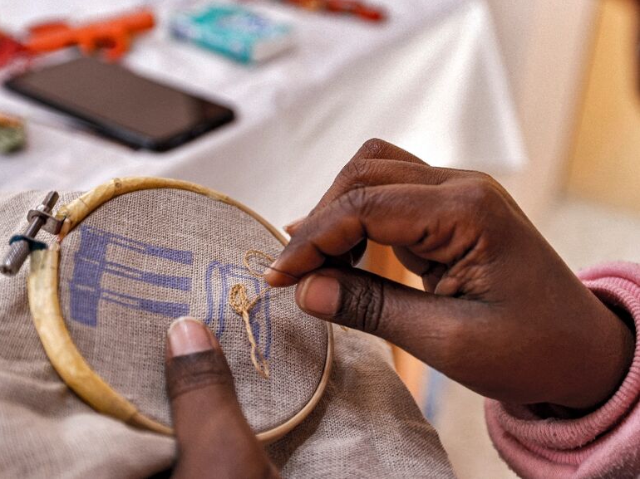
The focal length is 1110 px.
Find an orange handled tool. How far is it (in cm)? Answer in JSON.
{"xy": [90, 34], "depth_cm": 83.8}
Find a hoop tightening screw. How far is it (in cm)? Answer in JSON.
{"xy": [31, 233], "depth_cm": 45.0}
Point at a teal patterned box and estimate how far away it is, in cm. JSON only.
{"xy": [233, 31], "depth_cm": 84.0}
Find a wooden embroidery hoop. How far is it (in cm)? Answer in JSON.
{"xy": [60, 331], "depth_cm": 43.9}
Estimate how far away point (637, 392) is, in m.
0.490
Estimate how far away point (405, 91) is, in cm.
90.6
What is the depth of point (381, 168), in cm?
48.4
